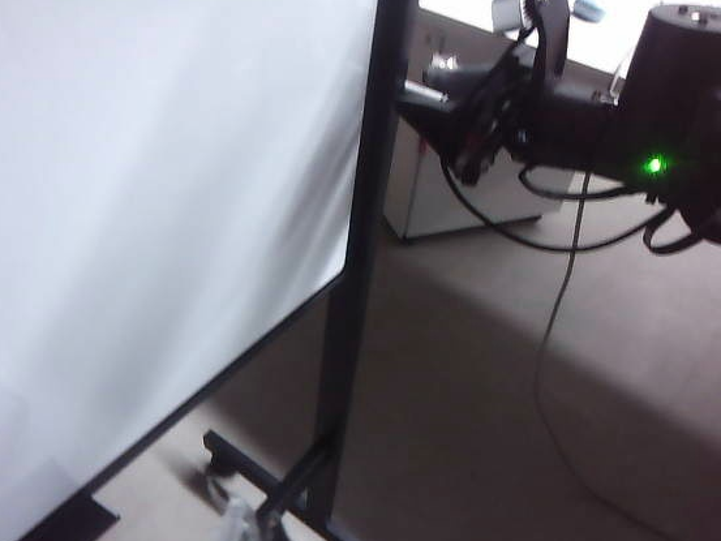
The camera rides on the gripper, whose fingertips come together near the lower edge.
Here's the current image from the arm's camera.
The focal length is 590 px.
Query: What's the fingertip-to-target distance if the target is the whiteboard at (123,162)?
Result: About 0.258 m
